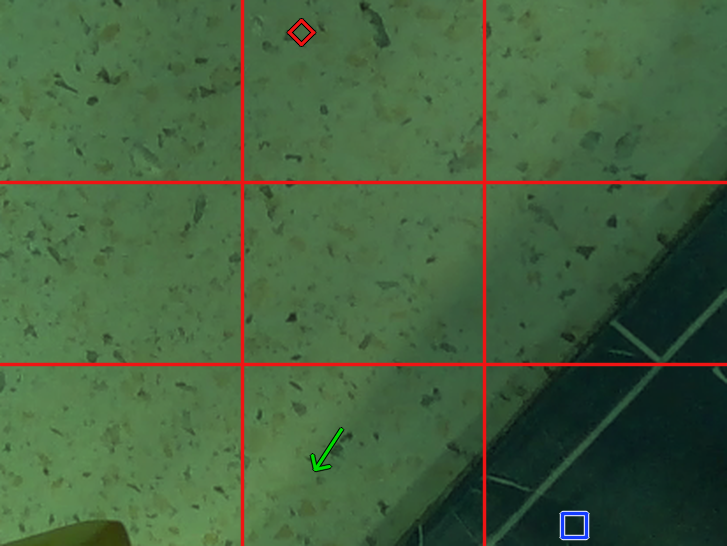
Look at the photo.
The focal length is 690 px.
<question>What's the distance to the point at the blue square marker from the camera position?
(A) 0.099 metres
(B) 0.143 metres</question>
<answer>(A) 0.099 metres</answer>
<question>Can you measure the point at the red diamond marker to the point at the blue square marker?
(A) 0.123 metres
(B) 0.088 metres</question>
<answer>(B) 0.088 metres</answer>
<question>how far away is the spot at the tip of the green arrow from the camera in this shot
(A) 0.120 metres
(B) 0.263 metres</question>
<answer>(A) 0.120 metres</answer>
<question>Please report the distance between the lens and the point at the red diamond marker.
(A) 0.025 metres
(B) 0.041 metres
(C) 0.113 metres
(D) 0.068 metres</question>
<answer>(C) 0.113 metres</answer>
